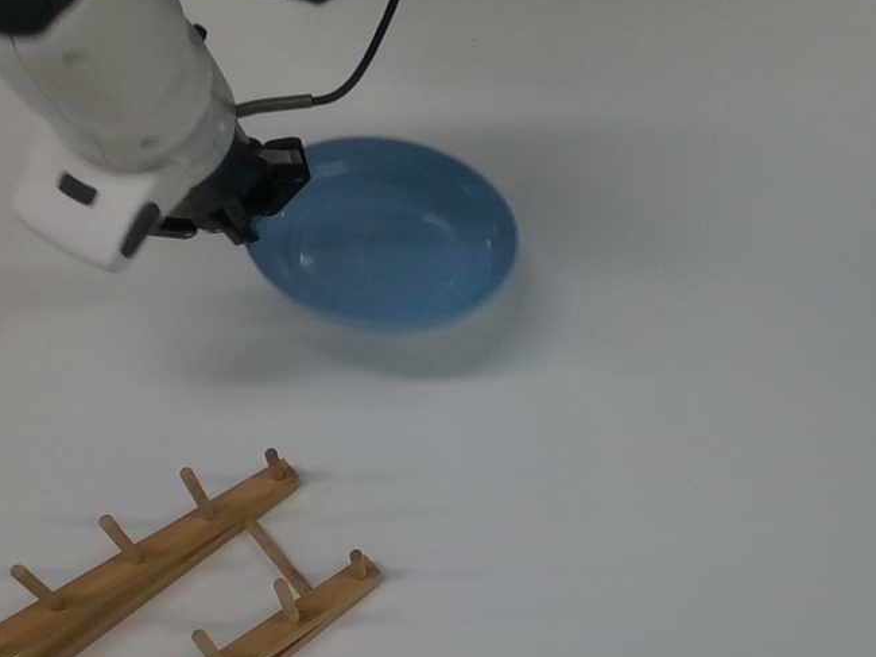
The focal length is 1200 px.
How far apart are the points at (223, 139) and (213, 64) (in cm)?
4.2
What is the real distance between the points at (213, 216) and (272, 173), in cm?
5.1
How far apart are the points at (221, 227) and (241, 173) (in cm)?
10.2
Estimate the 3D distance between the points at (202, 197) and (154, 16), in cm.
16.5
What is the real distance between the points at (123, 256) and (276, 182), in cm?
14.9
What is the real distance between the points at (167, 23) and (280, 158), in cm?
20.5
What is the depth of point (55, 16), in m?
0.49
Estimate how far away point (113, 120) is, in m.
0.56
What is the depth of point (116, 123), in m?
0.56
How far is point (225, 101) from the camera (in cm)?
63.3
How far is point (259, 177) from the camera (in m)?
0.74
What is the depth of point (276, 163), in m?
0.74
